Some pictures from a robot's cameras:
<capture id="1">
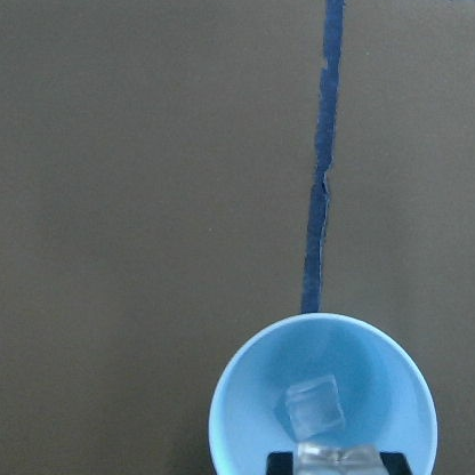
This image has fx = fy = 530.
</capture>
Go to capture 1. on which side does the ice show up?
Right.
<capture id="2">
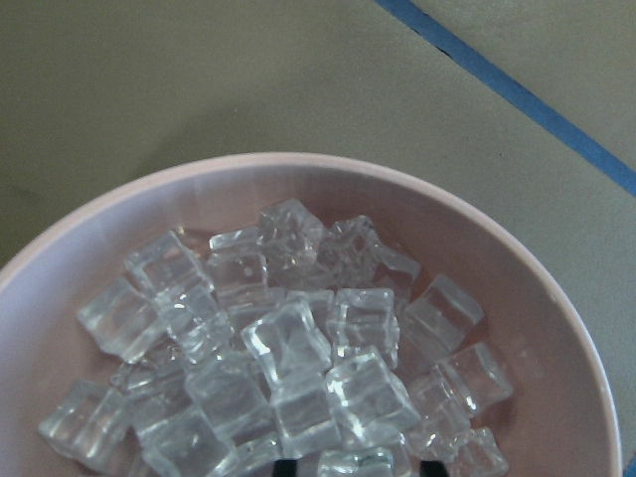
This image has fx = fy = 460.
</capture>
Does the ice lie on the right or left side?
Left.
